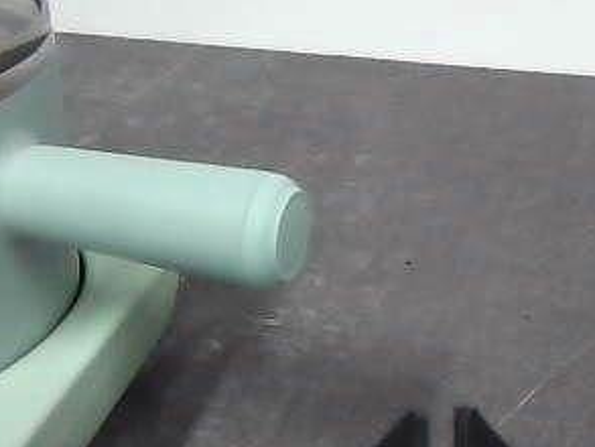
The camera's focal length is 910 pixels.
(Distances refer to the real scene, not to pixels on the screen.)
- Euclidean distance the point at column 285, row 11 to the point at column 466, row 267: 36.5 centimetres
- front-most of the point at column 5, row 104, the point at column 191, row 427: the point at column 5, row 104
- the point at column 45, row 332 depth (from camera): 30.5 centimetres
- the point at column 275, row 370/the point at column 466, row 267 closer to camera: the point at column 275, row 370
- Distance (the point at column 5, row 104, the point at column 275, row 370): 16.2 centimetres
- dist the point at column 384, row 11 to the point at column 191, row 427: 46.0 centimetres
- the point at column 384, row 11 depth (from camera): 72.5 centimetres
